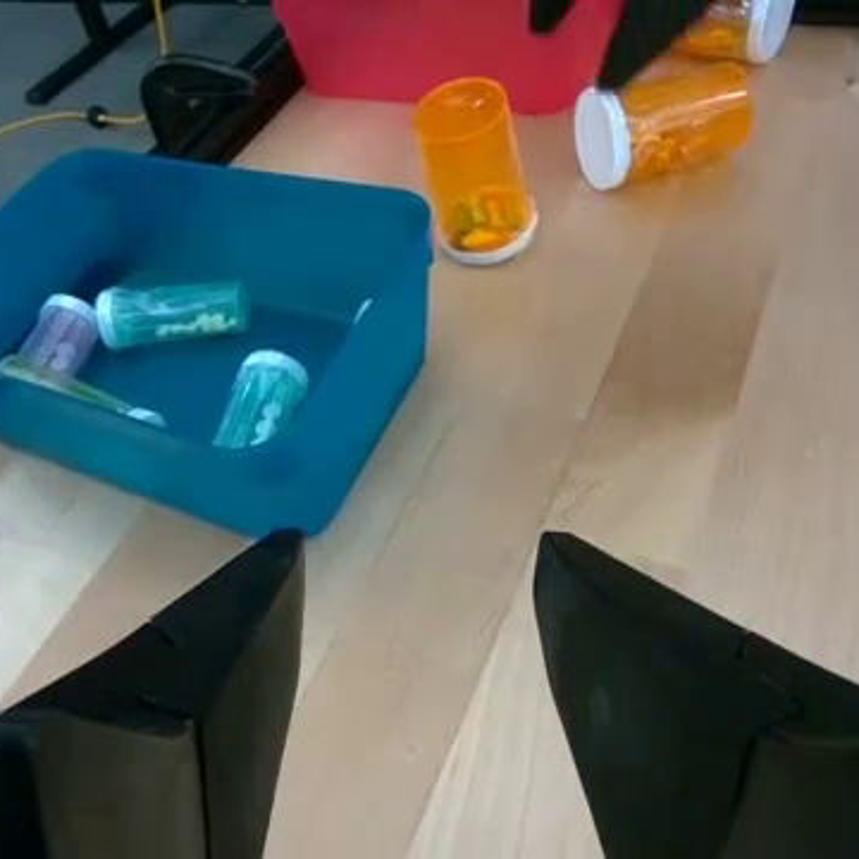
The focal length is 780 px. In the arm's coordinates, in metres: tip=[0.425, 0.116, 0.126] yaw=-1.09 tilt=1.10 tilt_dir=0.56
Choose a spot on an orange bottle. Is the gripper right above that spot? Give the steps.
Orange bottle: pixel (466, 130)
Spot straight below the gripper: (468, 843)
Error right in the image ≈ 0.028 m
Error up in the image ≈ 0.252 m
Image right, in the arm's axes = (cos(yaw), sin(yaw)) = (cos(-1.09), sin(-1.09)) = (0.462, -0.887)
Image up, in the arm's axes = (-sin(yaw), cos(yaw)) = (0.887, 0.462)
Move = error right · image right + error up · image up = 0.028 · (0.462, -0.887) + 0.252 · (0.887, 0.462) = (0.236, 0.092) m
Goal = tip + move = (0.425, 0.116) + (0.236, 0.092) = (0.661, 0.208) m
Distance to move = √(0.236² + 0.092²) = 0.253 m
Lined up (within 0.02 m)? 0.253 ≥ 0.02, so no
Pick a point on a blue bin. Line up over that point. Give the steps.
Blue bin: pixel (120, 218)
Spot straight below the gripper: (468, 843)
Error right in the image ≈ -0.134 m
Error up in the image ≈ 0.259 m
Image right, in the arm's axes = (cos(yaw), sin(yaw)) = (cos(-1.09), sin(-1.09)) = (0.462, -0.887)
Image up, in the arm's axes = (-sin(yaw), cos(yaw)) = (0.887, 0.462)
Move = error right · image right + error up · image up = -0.134 · (0.462, -0.887) + 0.259 · (0.887, 0.462) = (0.168, 0.239) m
Goal = tip + move = (0.425, 0.116) + (0.168, 0.239) = (0.593, 0.355) m
Distance to move = √(0.168² + 0.239²) = 0.292 m
Lined up already (within 0.02 m)? 0.292 ≥ 0.02, so no
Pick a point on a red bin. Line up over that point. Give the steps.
Red bin: pixel (380, 48)
Spot straight below the gripper: (468, 843)
Error right in the image ≈ -0.007 m
Error up in the image ≈ 0.389 m
Image right, in the arm's axes = (cos(yaw), sin(yaw)) = (cos(-1.09), sin(-1.09)) = (0.462, -0.887)
Image up, in the arm's axes = (-sin(yaw), cos(yaw)) = (0.887, 0.462)
Move = error right · image right + error up · image up = -0.007 · (0.462, -0.887) + 0.389 · (0.887, 0.462) = (0.342, 0.186) m
Goal = tip + move = (0.425, 0.116) + (0.342, 0.186) = (0.767, 0.302) m
Distance to move = √(0.342² + 0.186²) = 0.389 m
Lined up already (within 0.02 m)? 0.389 ≥ 0.02, so no
